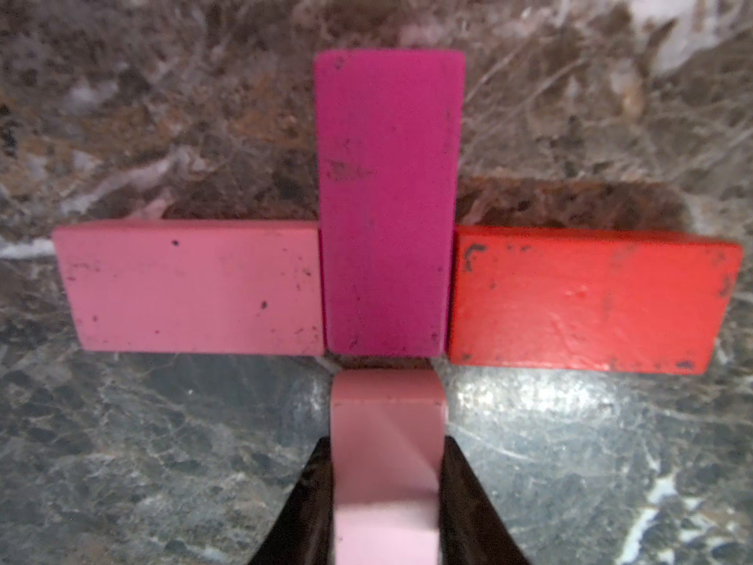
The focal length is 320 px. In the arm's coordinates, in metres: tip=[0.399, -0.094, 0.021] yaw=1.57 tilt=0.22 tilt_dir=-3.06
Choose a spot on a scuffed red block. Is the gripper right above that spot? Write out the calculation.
Scuffed red block: at (568, 299)
Where the gripper would land: (386, 453)
Error right in the image ≈ 0.041 m
Error up in the image ≈ 0.050 m
Image right, in the arm's axes = (cos(yaw), sin(yaw)) = (cos(1.57), sin(1.57)) = (0.001, 1.000)
Image up, in the arm's axes = (-sin(yaw), cos(yaw)) = (-1.000, 0.001)
Move = error right × image right + error up × image up = 0.041 × (0.001, 1.000) + 0.050 × (-1.000, 0.001) = (-0.050, 0.041) m
Goal = tip + move = (0.399, -0.094) + (-0.050, 0.041) = (0.349, -0.053) m
Distance to move = √((-0.050)² + 0.041²) = 0.065 m
Lined up (within 0.02 m)? 0.065 ≥ 0.02, so no
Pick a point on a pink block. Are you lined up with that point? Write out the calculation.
Pink block: at (389, 97)
Where the gripper would land: (386, 453)
Error right in the image ≈ 0.001 m
Error up in the image ≈ 0.089 m
Image right, in the arm's axes = (cos(yaw), sin(yaw)) = (cos(1.57), sin(1.57)) = (0.001, 1.000)
Image up, in the arm's axes = (-sin(yaw), cos(yaw)) = (-1.000, 0.001)
Move = error right × image right + error up × image up = 0.001 × (0.001, 1.000) + 0.089 × (-1.000, 0.001) = (-0.089, 0.001) m
Goal = tip + move = (0.399, -0.094) + (-0.089, 0.001) = (0.310, -0.093) m
Distance to move = √((-0.089)² + 0.001²) = 0.089 m
Lined up (within 0.02 m)? 0.089 ≥ 0.02, so no
